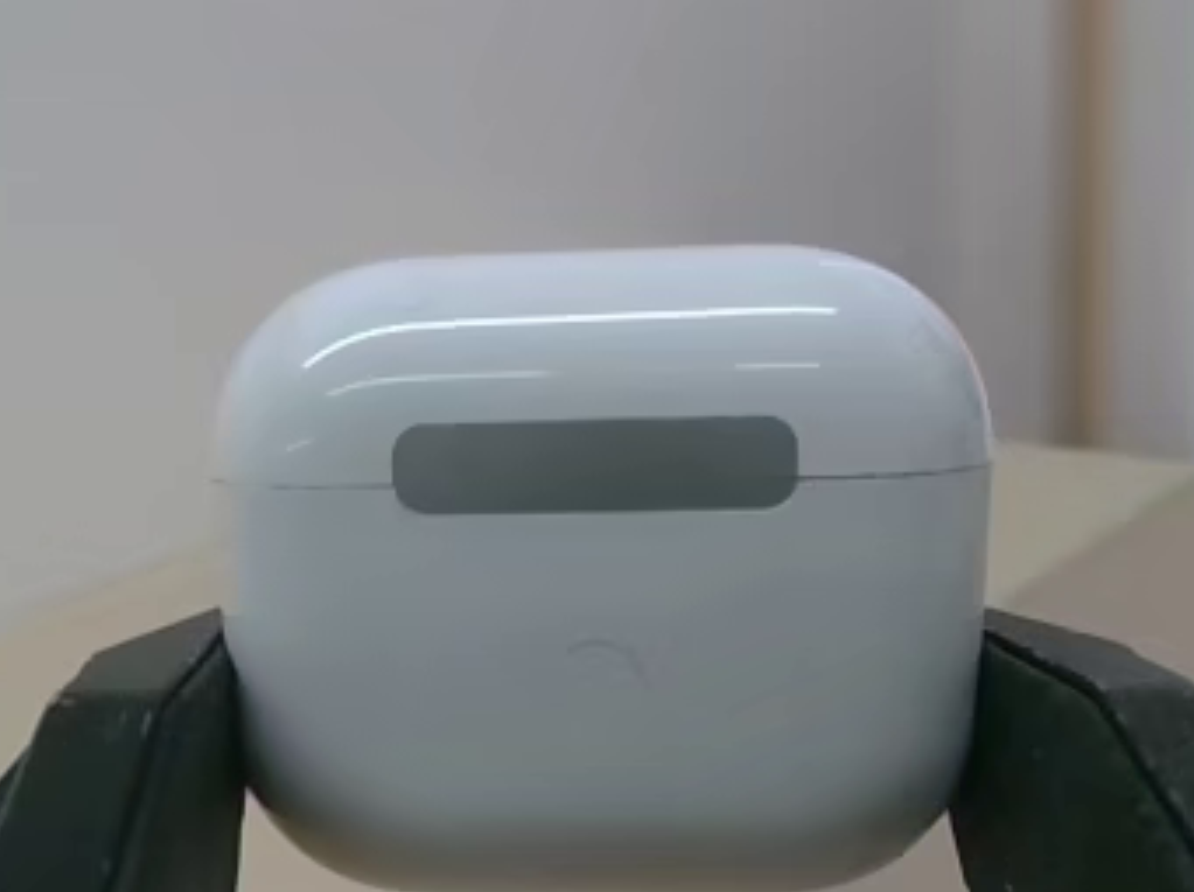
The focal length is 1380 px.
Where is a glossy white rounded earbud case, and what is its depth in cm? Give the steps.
Position in the image: (607, 533)
Endpoints: (229, 570), (982, 570)
Size in the image = 982 − 229 = 753 px
Physical size ≈ 4.7 cm
Depth = focal length × physical size / size in the image = 1380 × 4.7 / 753 = 8.6 cm
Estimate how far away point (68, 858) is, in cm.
6.7
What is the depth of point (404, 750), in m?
0.089
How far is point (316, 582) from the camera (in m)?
0.086
